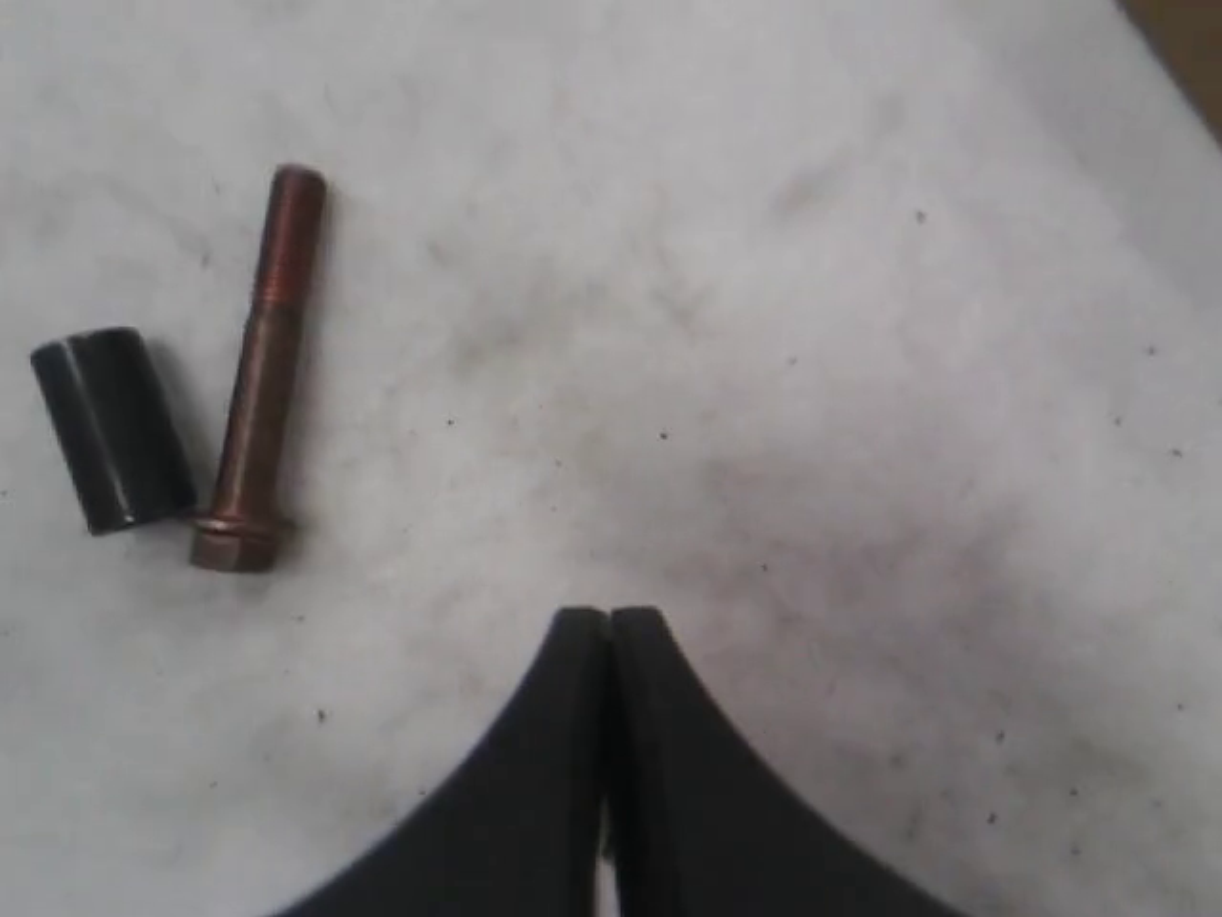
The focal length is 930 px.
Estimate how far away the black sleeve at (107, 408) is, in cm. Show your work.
Real size ≈ 3.5 cm
Opposite edges: (82, 335), (147, 522)
Apparent size = √((147 - 82)² + (522 - 335)²) = 198 px
Distance from the camera = focal length × real size / apparent size = 930 × 3.5 / 198 = 16.4 cm
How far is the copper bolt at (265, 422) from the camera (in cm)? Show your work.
Real size ≈ 7.5 cm
Opposite edges: (232, 572), (320, 177)
Apparent size = √((320 - 232)² + (572 - 177)²) = 405 px
Distance from the camera = focal length × real size / apparent size = 930 × 7.5 / 405 = 17.2 cm
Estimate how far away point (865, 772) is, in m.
0.184
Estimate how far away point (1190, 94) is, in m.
0.182
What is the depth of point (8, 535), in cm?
17.7
